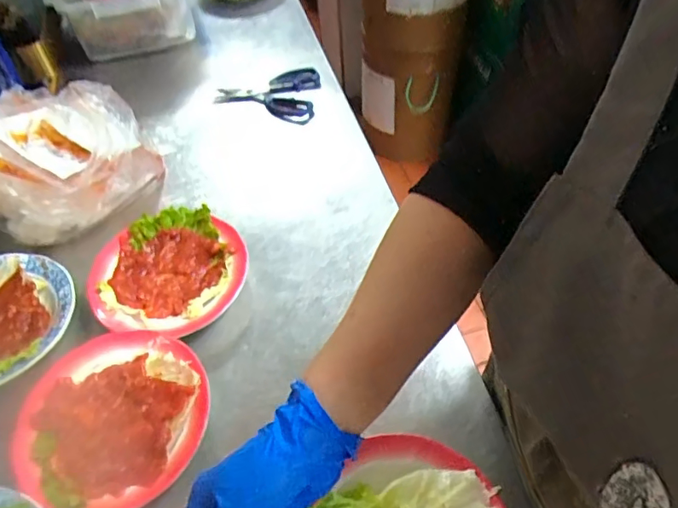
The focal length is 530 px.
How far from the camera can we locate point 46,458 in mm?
459

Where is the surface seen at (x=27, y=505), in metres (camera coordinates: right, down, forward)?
(-0.251, 0.203, 0.429)

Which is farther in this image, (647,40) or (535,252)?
(535,252)

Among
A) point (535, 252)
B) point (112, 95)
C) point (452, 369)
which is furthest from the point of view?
point (112, 95)

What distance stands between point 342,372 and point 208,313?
0.25m

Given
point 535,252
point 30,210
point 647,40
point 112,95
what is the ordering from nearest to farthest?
point 647,40
point 535,252
point 30,210
point 112,95

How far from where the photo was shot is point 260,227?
2.092 feet

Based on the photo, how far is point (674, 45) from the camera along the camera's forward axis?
18.9 cm

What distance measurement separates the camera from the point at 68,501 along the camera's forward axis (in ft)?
1.42

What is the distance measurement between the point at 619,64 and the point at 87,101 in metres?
0.56

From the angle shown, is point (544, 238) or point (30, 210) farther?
point (30, 210)

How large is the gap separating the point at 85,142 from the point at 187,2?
1.217 feet

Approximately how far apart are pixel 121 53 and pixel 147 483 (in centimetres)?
67.8

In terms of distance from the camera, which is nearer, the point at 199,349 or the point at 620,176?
the point at 620,176

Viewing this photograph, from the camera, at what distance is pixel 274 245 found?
2.022 ft

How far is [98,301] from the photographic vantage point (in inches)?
21.62

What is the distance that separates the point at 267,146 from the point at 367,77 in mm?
842

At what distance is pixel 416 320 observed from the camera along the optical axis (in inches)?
13.51

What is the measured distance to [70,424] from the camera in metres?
0.48

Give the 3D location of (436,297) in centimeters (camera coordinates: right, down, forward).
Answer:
(6.3, 2.9, 34.7)

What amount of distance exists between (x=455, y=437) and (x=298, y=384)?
20.9 cm

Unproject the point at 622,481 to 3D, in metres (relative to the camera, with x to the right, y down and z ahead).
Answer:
(0.133, 0.107, 0.250)

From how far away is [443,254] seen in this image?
341mm
